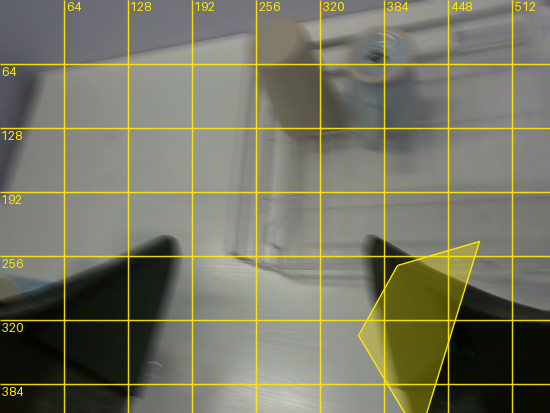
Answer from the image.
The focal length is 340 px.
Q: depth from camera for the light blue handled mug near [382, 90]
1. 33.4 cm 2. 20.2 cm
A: 1
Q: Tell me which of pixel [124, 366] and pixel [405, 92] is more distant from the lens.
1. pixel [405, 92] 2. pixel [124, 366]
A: 1
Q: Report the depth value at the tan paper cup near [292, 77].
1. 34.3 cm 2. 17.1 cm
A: 1
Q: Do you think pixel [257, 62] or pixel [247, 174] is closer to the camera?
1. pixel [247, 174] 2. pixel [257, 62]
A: 2
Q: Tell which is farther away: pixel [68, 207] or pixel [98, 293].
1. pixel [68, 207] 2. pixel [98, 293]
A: 1
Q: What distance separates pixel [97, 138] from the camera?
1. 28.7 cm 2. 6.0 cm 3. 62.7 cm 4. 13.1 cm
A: 3
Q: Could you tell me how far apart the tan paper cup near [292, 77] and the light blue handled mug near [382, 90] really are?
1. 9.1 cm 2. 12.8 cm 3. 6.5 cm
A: 1
